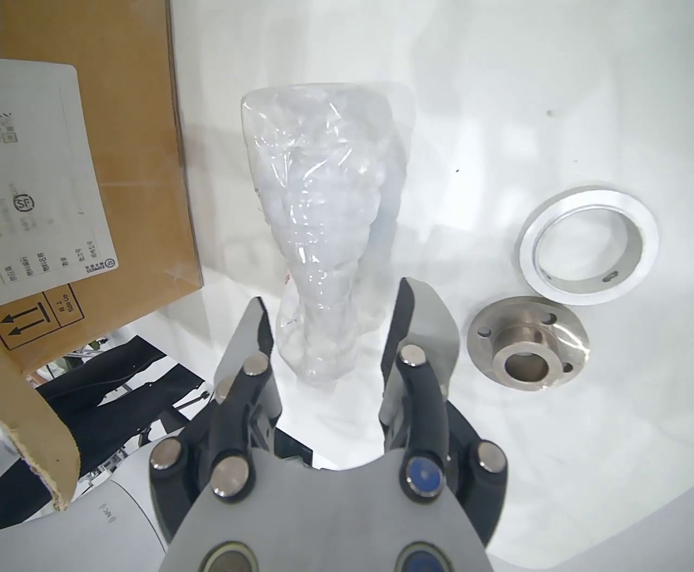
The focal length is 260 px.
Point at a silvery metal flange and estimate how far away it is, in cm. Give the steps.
Pixel: (526, 342)
Endpoints: (528, 296), (528, 390)
Apparent size = 390 - 296 = 94 px
Physical size ≈ 4.8 cm
Depth = focal length · physical size / apparent size = 260 · 4.8 / 94 = 13.3 cm
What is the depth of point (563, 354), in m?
0.13
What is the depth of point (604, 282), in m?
0.11
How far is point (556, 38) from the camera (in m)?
0.09
